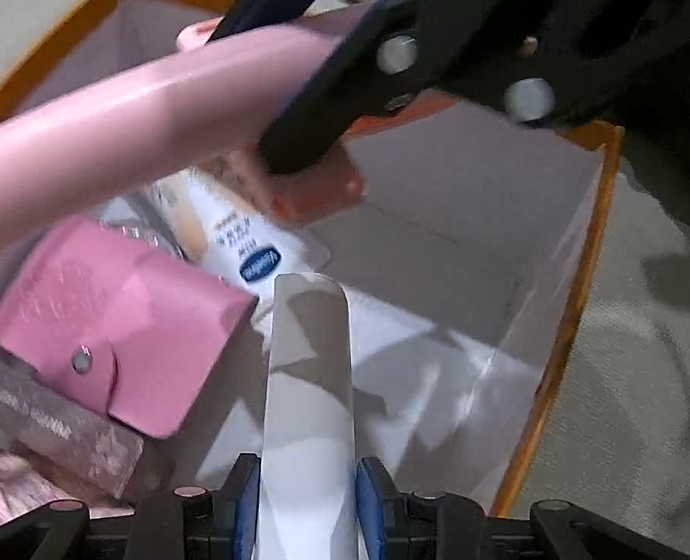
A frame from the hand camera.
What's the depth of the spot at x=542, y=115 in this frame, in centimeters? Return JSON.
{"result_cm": 8.7}
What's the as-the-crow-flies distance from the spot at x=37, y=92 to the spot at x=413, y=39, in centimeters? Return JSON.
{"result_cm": 15.3}
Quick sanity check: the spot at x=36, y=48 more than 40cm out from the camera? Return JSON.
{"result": false}
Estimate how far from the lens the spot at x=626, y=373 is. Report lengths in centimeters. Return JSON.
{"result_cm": 24.3}
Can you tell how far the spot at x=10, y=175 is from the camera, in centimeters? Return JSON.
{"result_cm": 11.0}
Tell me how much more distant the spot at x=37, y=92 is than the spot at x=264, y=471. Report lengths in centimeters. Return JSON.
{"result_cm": 5.0}
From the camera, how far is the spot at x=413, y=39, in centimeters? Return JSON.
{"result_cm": 9.9}
